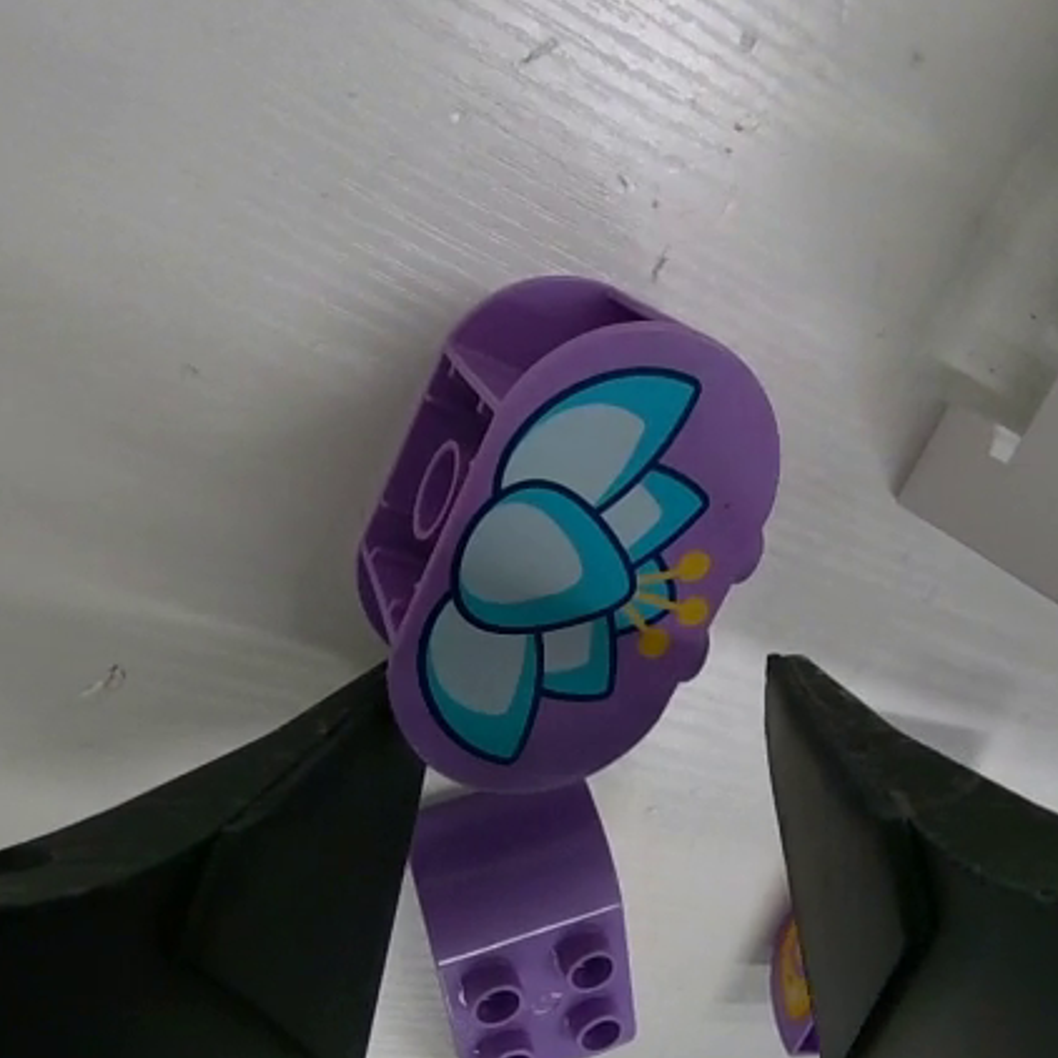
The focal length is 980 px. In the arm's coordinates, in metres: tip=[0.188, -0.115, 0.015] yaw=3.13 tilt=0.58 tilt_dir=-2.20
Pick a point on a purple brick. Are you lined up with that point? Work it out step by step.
Purple brick: pixel (520, 936)
Where the gripper would land: (567, 644)
Gap right in the image ≈ -0.016 m
Gap up in the image ≈ -0.041 m
Image right, in the arm's axes = (cos(yaw), sin(yaw)) = (cos(3.13), sin(3.13)) = (-1.000, 0.012)
Image up, in the arm's axes = (-sin(yaw), cos(yaw)) = (-0.012, -1.000)
Move = gap right × image right + gap up × image up = -0.016 × (-1.000, 0.012) + (-0.041) × (-0.012, -1.000) = (0.016, 0.041) m
Goal = tip + move = (0.188, -0.115) + (0.016, 0.041) = (0.204, -0.074) m
Distance to move = √(0.016² + 0.041²) = 0.044 m
Lined up (within 0.02 m)? 0.044 ≥ 0.02, so no
